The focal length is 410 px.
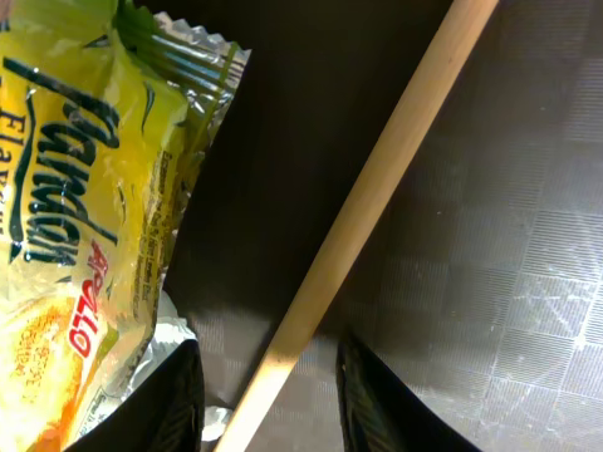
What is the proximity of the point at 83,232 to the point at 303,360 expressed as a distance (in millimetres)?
61

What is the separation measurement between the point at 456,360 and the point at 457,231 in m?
0.030

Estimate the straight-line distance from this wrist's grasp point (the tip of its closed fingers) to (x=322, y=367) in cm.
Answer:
1.6

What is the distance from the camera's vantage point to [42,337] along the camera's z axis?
85 mm

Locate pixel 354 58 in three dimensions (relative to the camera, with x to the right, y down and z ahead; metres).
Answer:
(0.010, -0.031, 0.076)

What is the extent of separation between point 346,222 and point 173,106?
1.65 inches

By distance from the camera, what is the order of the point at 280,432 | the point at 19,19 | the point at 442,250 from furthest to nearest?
the point at 280,432, the point at 442,250, the point at 19,19

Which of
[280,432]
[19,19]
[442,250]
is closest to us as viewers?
[19,19]

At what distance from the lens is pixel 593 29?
0.066 meters

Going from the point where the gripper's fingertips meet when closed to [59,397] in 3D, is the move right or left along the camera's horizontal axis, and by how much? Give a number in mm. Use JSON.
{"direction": "left", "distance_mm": 48}

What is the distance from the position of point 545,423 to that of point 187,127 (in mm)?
98

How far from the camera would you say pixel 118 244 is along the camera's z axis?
77 mm

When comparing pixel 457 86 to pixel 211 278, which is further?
pixel 211 278

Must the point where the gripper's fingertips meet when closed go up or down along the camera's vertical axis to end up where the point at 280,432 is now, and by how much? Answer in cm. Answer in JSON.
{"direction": "down", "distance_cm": 2.4}

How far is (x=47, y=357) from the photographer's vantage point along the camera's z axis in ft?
0.285

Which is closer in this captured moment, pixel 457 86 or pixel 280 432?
pixel 457 86

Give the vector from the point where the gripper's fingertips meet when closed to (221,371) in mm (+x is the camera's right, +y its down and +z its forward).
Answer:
(-13, 6, 18)

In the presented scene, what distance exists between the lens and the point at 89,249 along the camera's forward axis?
0.253ft

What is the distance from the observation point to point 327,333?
0.099 m

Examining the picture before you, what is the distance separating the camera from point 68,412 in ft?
0.304

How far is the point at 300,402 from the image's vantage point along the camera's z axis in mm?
108

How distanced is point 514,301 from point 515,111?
0.037 m

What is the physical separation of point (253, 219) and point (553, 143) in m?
0.059

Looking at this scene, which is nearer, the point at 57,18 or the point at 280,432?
the point at 57,18

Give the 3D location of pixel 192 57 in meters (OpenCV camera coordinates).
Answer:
(-0.021, -0.032, 0.075)

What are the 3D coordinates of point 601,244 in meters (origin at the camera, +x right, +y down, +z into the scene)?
(0.053, 0.003, 0.077)

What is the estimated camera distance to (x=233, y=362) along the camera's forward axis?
0.110 m
